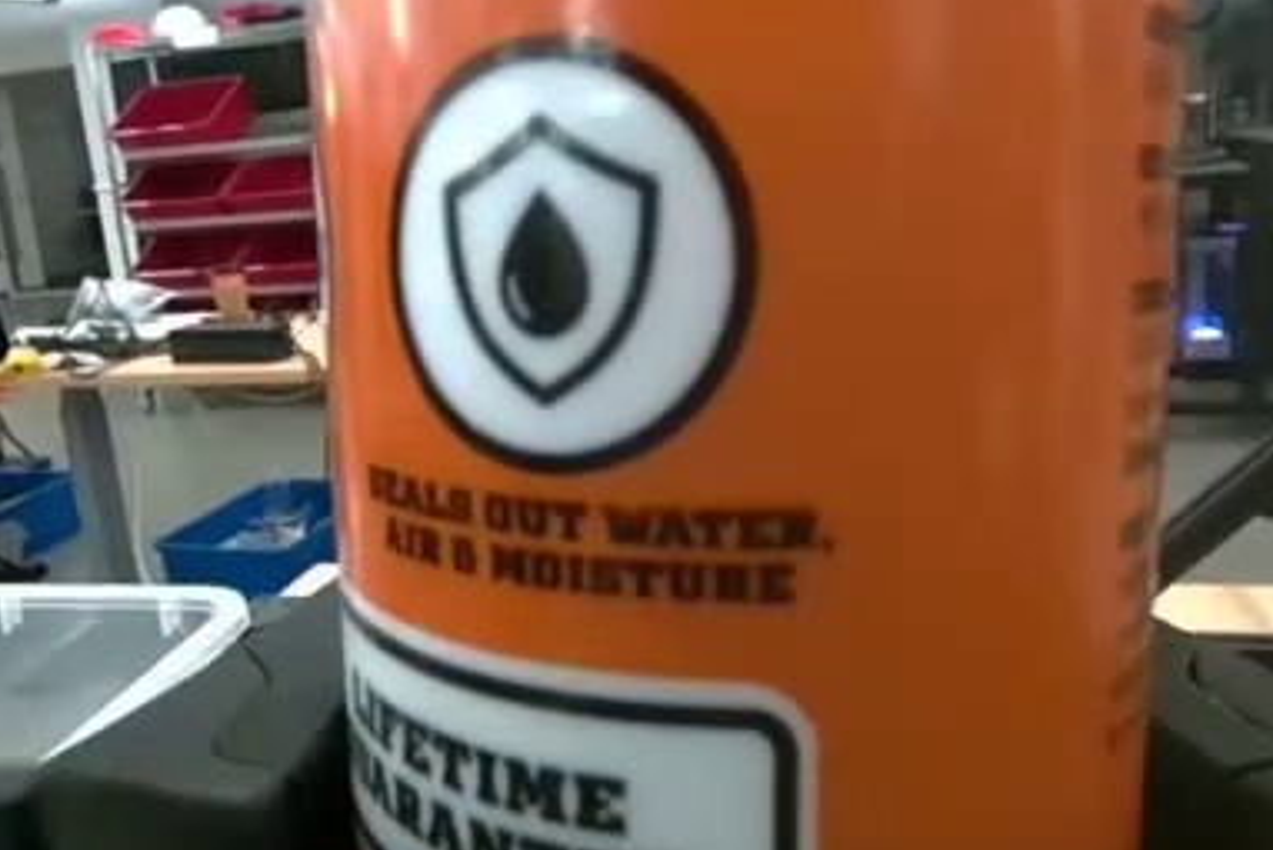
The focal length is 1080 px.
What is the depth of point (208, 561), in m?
2.640
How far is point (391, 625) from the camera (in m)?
0.061
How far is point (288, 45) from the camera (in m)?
4.740
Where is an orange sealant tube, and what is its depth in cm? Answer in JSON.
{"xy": [751, 18], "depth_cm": 5.0}
